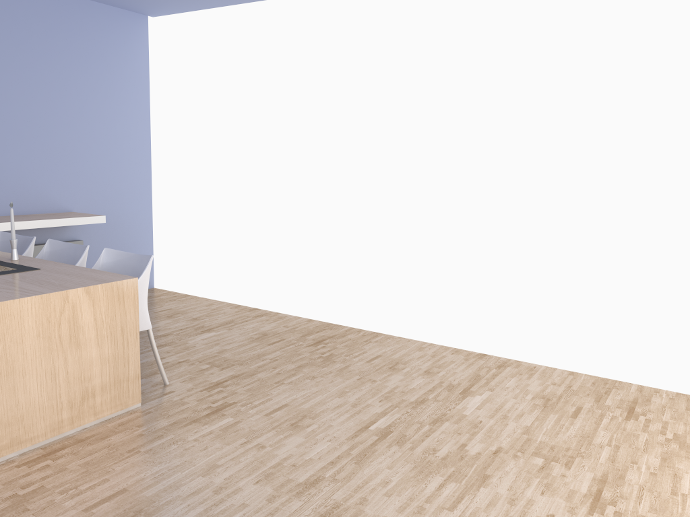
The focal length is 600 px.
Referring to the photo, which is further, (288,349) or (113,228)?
(113,228)

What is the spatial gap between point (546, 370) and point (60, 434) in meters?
2.97

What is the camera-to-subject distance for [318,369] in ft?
12.9

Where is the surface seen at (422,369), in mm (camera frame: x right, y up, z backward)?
(514, -743, -3981)

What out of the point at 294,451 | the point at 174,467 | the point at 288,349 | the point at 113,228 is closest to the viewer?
the point at 174,467

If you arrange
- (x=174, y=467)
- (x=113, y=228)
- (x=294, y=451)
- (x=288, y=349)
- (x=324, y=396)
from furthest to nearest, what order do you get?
(x=113, y=228), (x=288, y=349), (x=324, y=396), (x=294, y=451), (x=174, y=467)

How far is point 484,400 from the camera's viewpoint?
3.49 metres

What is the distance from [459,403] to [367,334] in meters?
1.42

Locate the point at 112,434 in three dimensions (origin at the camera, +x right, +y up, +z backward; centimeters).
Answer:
(-114, -86, -293)

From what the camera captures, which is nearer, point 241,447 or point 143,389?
point 241,447

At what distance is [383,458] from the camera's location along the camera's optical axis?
2.78m

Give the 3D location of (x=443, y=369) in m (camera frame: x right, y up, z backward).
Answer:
(0.66, -0.74, -3.99)

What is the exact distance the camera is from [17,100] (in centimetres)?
483

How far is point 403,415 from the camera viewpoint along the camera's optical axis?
10.7 ft

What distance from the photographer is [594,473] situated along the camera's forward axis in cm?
269

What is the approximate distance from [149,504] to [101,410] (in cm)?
87

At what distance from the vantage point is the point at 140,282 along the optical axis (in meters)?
3.38

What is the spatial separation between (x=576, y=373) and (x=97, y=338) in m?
2.99

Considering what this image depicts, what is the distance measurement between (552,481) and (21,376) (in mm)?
2398

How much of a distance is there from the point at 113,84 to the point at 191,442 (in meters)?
3.94

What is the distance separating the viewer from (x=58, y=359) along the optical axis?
9.27 ft

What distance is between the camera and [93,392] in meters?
3.01
